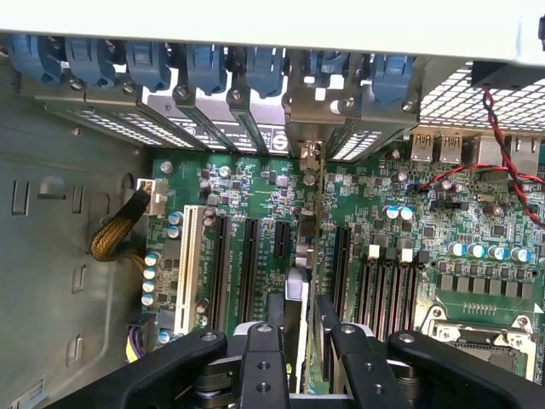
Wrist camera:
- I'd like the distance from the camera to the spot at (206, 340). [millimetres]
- It's 100 mm away.
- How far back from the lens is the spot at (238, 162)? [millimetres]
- 233 mm, roughly.
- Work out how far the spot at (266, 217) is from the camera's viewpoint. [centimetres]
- About 23.1 cm from the camera.
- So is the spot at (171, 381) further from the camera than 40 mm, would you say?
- Yep
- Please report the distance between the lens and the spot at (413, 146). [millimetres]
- I'd say 209 mm.
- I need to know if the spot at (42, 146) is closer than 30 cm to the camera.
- Yep
